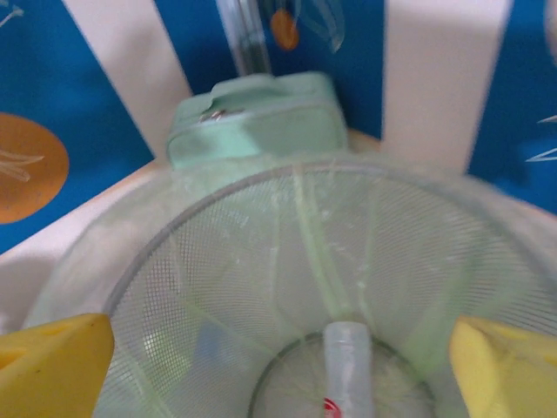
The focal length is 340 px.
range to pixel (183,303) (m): 0.278
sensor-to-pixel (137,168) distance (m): 0.590
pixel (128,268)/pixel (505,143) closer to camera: pixel (128,268)
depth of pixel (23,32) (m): 0.409
